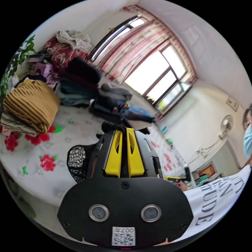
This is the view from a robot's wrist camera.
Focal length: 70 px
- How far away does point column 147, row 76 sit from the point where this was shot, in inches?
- In this image, the depth of point column 147, row 76 is roughly 84.4 inches.
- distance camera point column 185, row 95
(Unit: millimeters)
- Point column 185, row 95 has a depth from the camera of 2215 millimeters.
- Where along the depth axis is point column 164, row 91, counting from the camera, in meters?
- Seen from the camera, point column 164, row 91 lies at a depth of 2.609 meters.
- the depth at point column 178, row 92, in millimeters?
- From where the picture was taken, point column 178, row 92 is about 2507 millimeters away.
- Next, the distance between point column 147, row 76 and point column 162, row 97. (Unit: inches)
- Taking depth into account, point column 147, row 76 and point column 162, row 97 are 42.3 inches apart.
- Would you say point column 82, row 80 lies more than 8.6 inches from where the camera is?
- yep
